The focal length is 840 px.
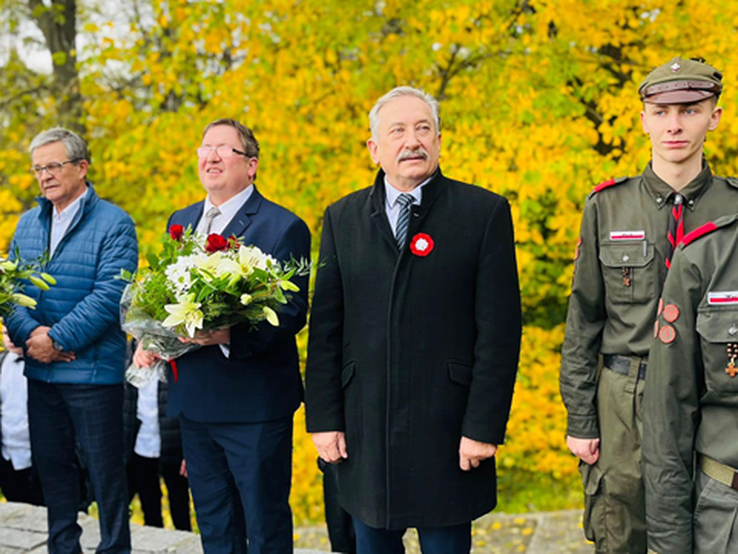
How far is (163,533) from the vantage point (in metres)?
5.10

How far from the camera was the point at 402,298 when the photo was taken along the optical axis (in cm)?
306

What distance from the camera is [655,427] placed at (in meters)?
2.28

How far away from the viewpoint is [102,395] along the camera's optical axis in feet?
13.4

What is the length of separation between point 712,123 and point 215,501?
259 centimetres

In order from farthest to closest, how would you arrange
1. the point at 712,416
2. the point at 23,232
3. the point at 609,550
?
the point at 23,232 > the point at 609,550 > the point at 712,416

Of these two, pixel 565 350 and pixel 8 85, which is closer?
pixel 565 350

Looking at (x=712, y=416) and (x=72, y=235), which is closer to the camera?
(x=712, y=416)

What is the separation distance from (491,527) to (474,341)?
5.89 m

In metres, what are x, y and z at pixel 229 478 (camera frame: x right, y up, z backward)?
(-0.65, -0.93, -3.82)

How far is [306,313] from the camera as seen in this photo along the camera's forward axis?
3.59 metres

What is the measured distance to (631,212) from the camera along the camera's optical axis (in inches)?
117

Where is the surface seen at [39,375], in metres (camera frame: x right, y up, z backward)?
(-1.65, -0.49, -4.08)

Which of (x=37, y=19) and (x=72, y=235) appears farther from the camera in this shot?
(x=37, y=19)

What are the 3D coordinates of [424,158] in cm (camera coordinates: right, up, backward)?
(20, 43, -306)

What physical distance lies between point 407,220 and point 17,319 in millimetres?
2119

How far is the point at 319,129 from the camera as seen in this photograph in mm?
7328

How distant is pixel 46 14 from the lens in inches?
422

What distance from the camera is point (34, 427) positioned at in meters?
4.19

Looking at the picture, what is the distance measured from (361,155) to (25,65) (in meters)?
6.01

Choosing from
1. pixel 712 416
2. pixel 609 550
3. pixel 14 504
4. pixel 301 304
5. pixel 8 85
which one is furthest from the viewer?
pixel 8 85

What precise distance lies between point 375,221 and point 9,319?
2046 millimetres

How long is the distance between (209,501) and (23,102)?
774 centimetres
